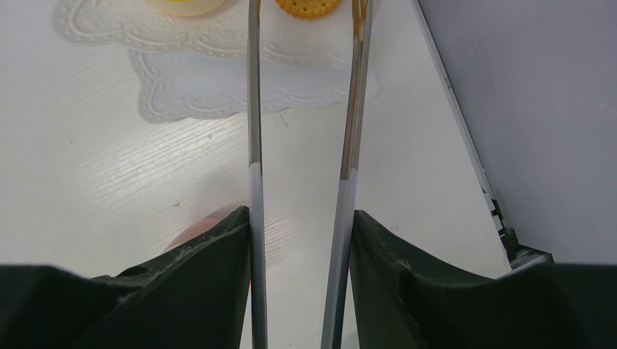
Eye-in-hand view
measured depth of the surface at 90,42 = 18.2 centimeters
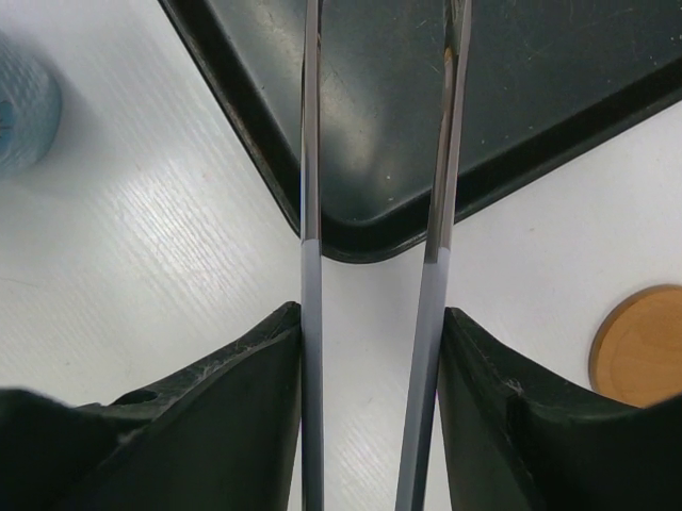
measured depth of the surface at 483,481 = 8.2 centimeters
